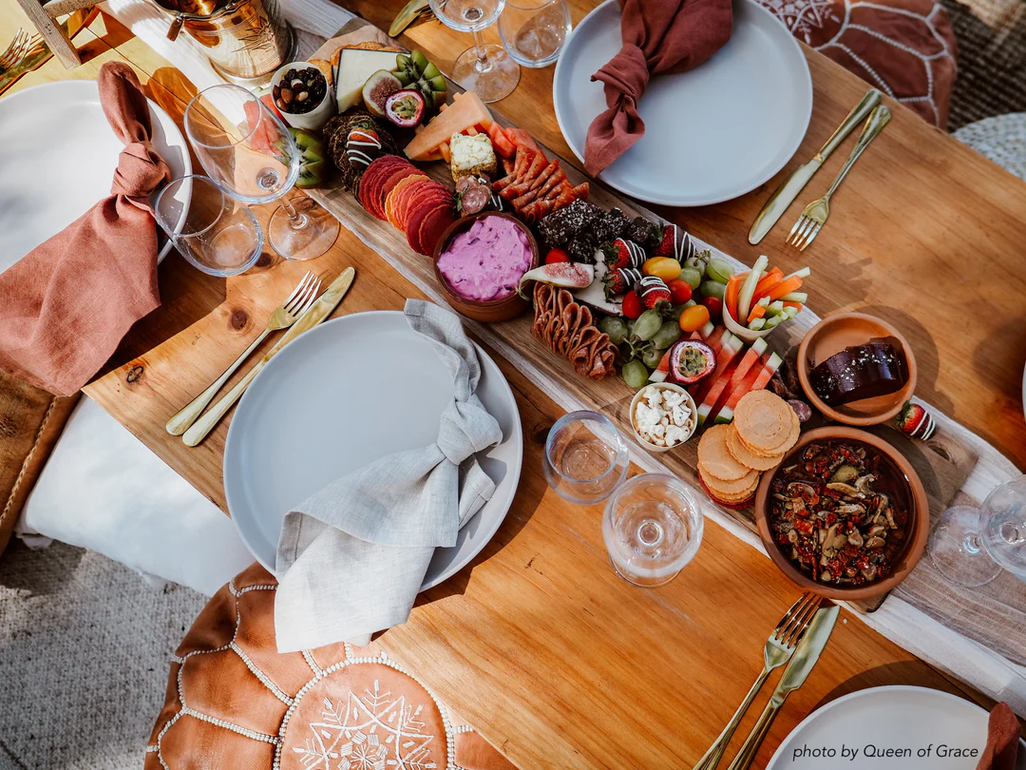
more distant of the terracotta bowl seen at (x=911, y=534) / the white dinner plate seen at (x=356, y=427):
the white dinner plate
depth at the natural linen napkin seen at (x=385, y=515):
764 millimetres
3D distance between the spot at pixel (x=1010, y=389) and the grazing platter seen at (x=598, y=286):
399 millimetres
